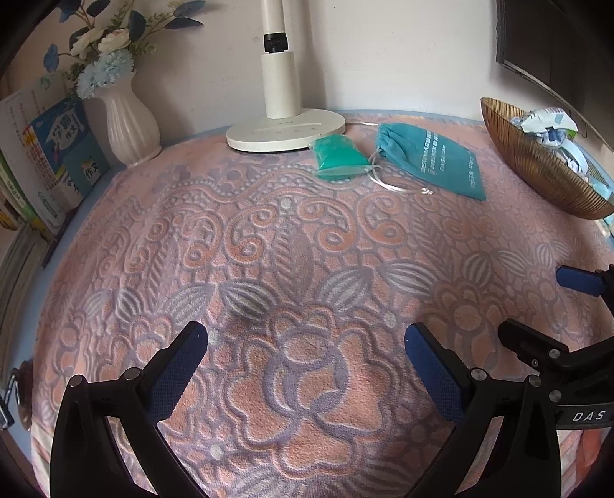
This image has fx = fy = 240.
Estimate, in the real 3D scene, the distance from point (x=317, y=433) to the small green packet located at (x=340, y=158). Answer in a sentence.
The distance from point (x=317, y=433) to the small green packet located at (x=340, y=158) is 19.1 cm.
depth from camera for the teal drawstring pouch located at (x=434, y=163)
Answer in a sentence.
From the lens, the teal drawstring pouch located at (x=434, y=163) is about 19.9 cm away.
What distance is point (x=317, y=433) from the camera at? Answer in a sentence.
In camera coordinates, point (x=317, y=433) has a depth of 8.7 cm.
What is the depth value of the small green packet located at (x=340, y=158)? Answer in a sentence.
From where the picture was taken, the small green packet located at (x=340, y=158) is about 18.2 cm away.
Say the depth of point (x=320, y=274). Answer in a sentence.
The range from the camera to point (x=320, y=274) is 14.4 cm.
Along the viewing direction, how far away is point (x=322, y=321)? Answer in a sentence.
The distance between the camera and point (x=322, y=321) comes out to 12.5 cm.
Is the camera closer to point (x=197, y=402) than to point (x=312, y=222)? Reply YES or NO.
YES
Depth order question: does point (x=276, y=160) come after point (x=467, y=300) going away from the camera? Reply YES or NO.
YES
